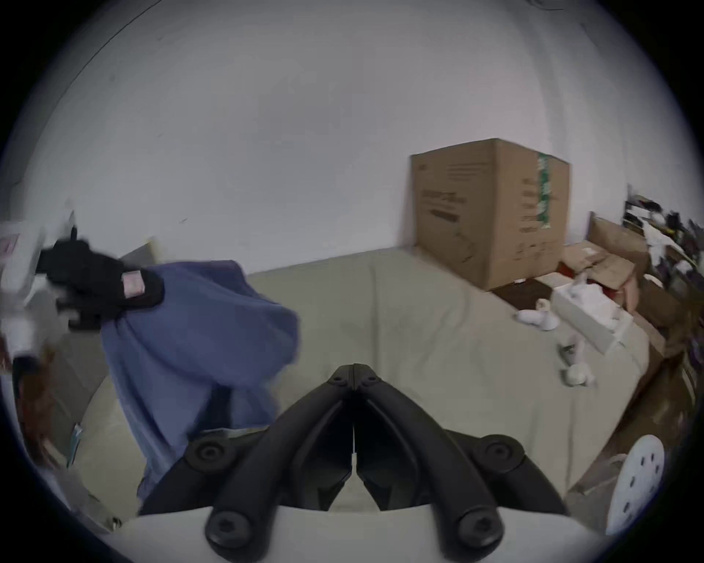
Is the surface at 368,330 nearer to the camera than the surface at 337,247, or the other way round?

surface at 368,330

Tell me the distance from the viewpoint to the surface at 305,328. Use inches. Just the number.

23

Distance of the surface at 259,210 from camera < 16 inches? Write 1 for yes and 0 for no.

0

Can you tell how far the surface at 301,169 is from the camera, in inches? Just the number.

35

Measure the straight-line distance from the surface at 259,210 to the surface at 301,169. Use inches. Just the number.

11

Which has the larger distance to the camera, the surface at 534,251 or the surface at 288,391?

surface at 534,251

